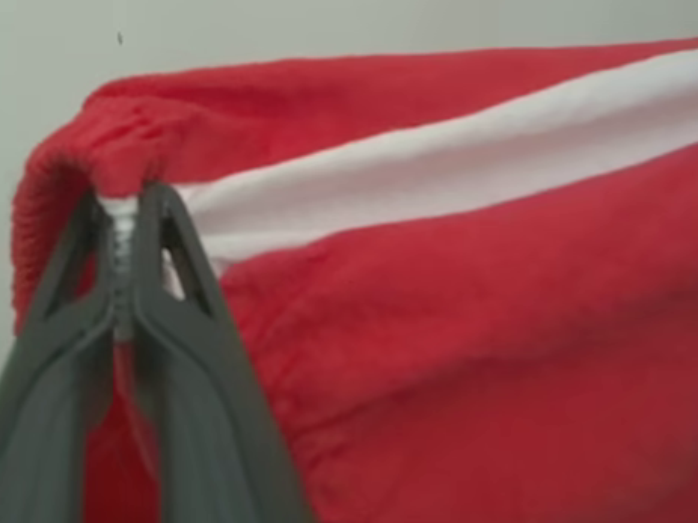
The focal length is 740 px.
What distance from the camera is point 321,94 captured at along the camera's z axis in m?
0.15

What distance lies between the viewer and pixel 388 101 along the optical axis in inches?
6.31

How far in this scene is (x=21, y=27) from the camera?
0.44m

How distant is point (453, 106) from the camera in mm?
166

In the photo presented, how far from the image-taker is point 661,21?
0.71m

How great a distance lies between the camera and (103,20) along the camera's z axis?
465 millimetres

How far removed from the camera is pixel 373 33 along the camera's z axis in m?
0.57

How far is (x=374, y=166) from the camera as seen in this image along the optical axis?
152 millimetres

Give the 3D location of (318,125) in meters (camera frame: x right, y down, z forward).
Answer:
(-0.006, -0.028, 0.153)

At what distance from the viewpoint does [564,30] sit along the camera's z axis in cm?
66.1
